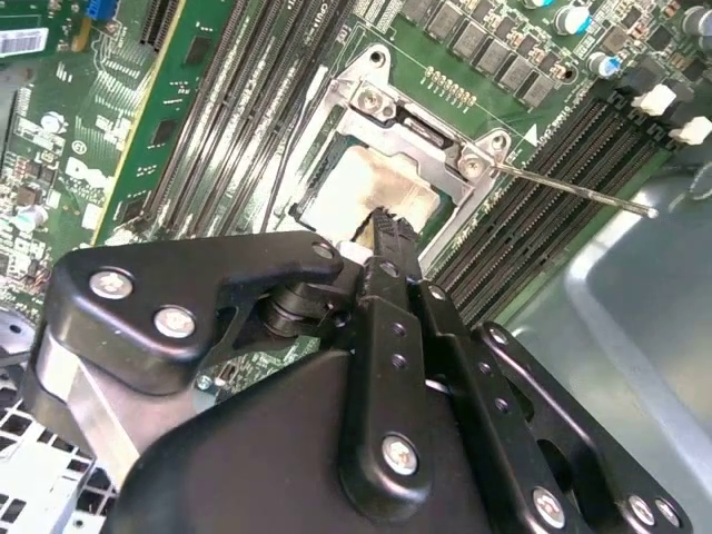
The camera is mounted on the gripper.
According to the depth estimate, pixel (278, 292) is one hundred five millimetres from the camera.
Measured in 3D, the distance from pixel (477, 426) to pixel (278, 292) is fifty-three millimetres.
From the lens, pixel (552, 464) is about ninety-five millimetres away.
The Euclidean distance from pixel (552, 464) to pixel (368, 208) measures one hundred eleven millimetres.
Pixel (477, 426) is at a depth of seventy-eight millimetres.
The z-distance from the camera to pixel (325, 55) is one hundred fifty-three millimetres.
